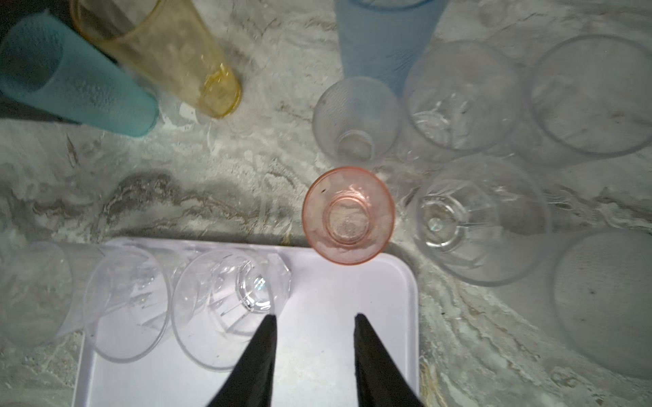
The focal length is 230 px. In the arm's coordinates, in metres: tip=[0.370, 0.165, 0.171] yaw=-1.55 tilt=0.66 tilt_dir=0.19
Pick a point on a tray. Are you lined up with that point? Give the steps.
Tray: pixel (336, 291)
Going straight down, the gripper lands at: (336, 278)
Offset right in the picture ≈ 0.000 m
Offset up in the picture ≈ -0.013 m
Picture right, in the arm's axes = (cos(yaw), sin(yaw)) = (cos(-1.55), sin(-1.55)) = (0.021, -1.000)
Picture up, in the arm's axes = (-sin(yaw), cos(yaw)) = (1.000, 0.021)
Move = offset right × picture right + offset up × picture up = 0.000 × (0.021, -1.000) + (-0.013) × (1.000, 0.021) = (-0.013, 0.000) m
New position = tip + move = (0.370, 0.165) + (-0.013, 0.000) = (0.357, 0.165) m
Length of the move = √((-0.013)² + 0.000²) = 0.013 m
Lined up (within 0.02 m)? 0.013 < 0.02, so yes
